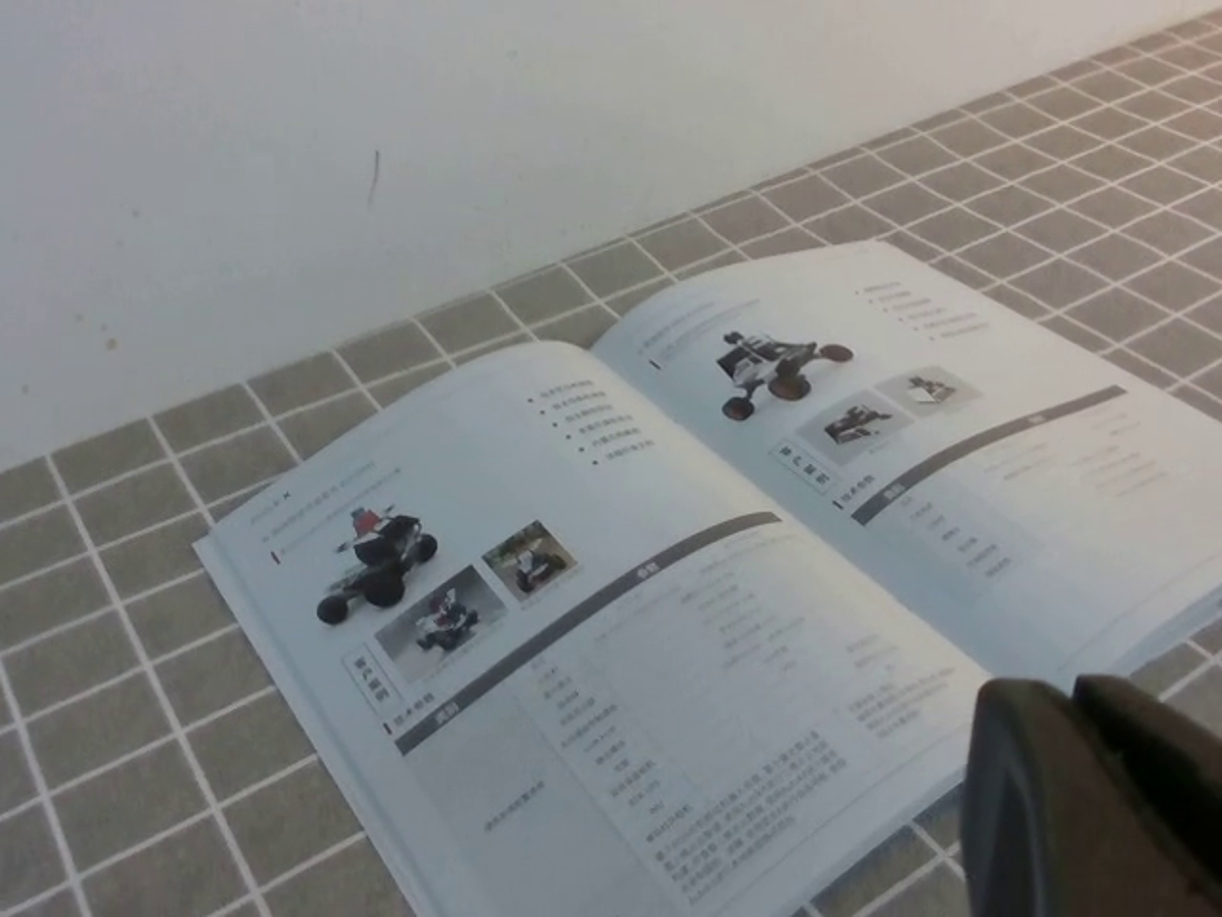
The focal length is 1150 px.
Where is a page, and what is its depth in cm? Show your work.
Location: (625, 698)
Edge pixels: (357, 812), (798, 526)
Size in pixels = sqrt((798 - 357)^2 + (812 - 526)^2) = 526 px
True size: about 21.0 cm
Distance from the camera = focal length * true size / size in pixels = 1150 * 21.0 / 526 = 45.9 cm
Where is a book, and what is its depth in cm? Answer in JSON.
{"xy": [631, 625], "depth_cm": 44.3}
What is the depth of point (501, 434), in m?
0.528
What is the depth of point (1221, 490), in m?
0.533
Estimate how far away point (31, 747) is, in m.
0.442
